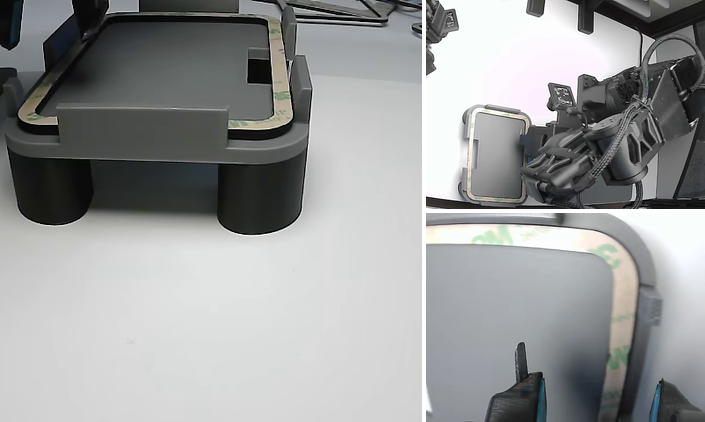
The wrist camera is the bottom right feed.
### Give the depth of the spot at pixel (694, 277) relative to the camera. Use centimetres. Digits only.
16.4

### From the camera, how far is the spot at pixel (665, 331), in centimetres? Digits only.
18.6

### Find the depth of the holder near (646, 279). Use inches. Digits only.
5.1

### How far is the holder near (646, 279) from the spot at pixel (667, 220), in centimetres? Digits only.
4.7

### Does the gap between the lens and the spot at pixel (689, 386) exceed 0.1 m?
Yes.

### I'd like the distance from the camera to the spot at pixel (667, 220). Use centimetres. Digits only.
14.9

